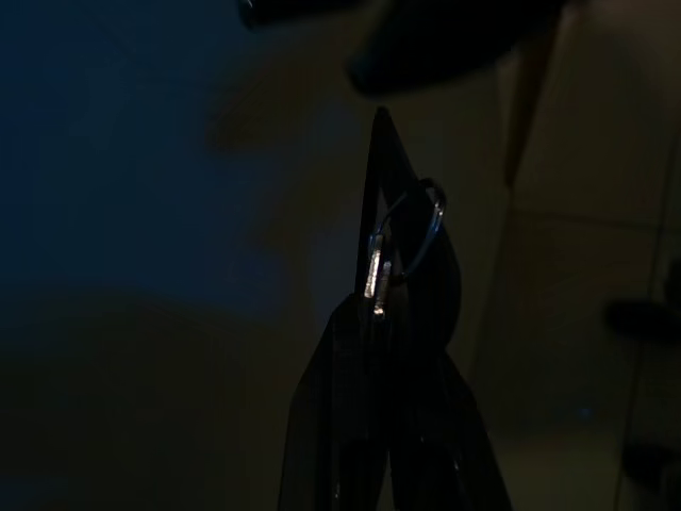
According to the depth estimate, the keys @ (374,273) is 0.085 m from the camera.
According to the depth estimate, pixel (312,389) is 0.072 m from the camera.
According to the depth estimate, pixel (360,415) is 0.066 m from the camera.
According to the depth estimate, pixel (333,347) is 0.078 m from the camera.
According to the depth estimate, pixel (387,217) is 0.080 m from the camera.
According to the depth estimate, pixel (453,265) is 0.071 m from the camera.
